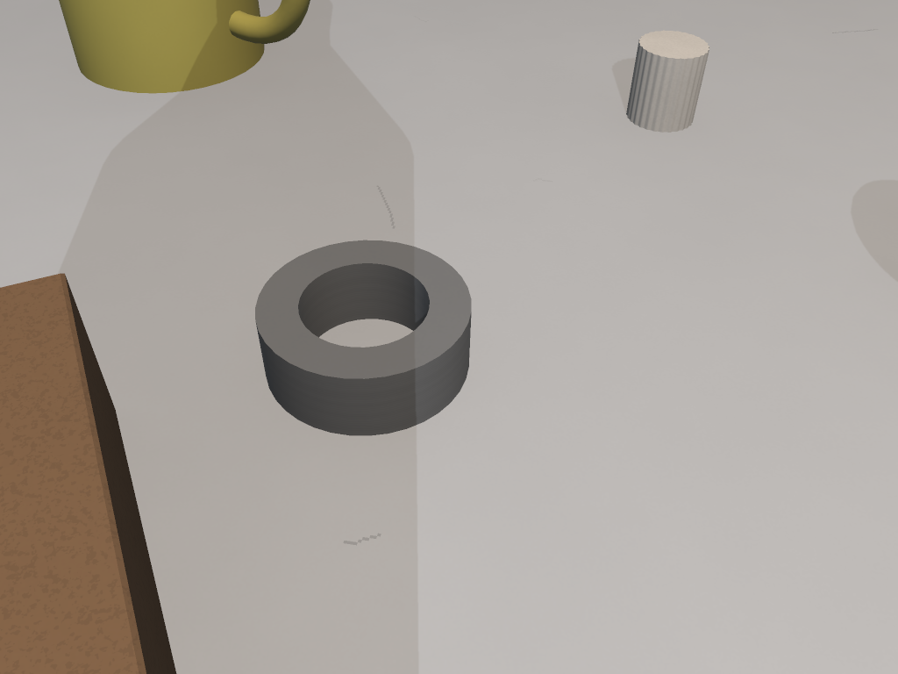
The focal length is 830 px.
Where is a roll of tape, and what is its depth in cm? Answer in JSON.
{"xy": [370, 374], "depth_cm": 18.4}
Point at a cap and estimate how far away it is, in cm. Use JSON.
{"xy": [666, 81], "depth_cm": 29.5}
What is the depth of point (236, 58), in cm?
33.4
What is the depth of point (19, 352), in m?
0.153
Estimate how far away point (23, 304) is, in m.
0.163
